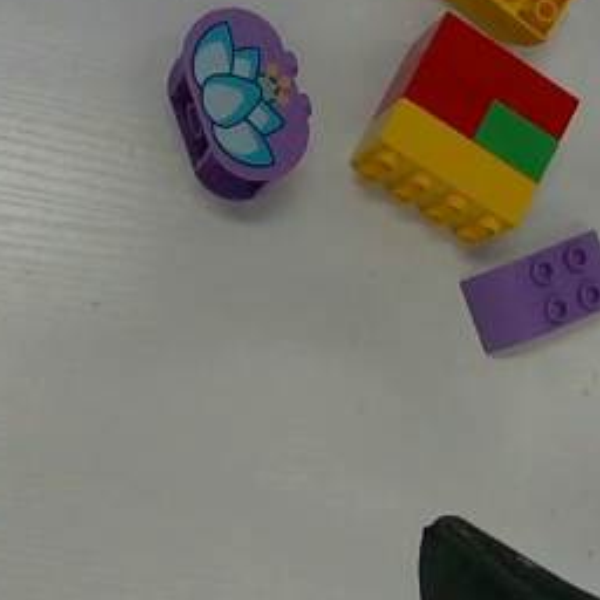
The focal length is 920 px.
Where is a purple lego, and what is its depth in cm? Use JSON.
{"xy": [233, 92], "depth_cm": 32.0}
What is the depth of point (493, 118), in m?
0.341
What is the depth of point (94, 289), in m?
0.344
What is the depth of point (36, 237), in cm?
34.0
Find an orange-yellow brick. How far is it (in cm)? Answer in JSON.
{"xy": [425, 162], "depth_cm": 33.6}
